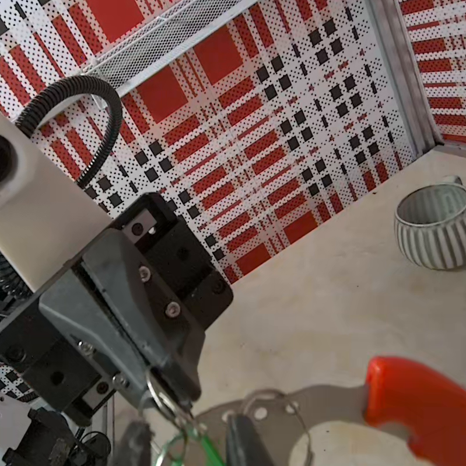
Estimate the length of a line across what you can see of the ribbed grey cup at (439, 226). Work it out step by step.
Actual size: about 11.0 cm
Edge pixels: (425, 186), (455, 269)
Size in pixels = sqrt((455 - 425)^2 + (269 - 186)^2) = 88 px
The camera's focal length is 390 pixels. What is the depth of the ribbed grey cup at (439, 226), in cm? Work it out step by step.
Distance from the camera = focal length * actual size / size in pixels = 390 * 11.0 / 88 = 48.8 cm
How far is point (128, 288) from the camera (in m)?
0.148
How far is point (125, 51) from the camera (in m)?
0.608
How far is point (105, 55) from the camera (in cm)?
60.6
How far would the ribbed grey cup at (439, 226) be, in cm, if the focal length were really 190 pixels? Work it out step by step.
Distance from the camera = focal length * actual size / size in pixels = 190 * 11.0 / 88 = 23.8 cm
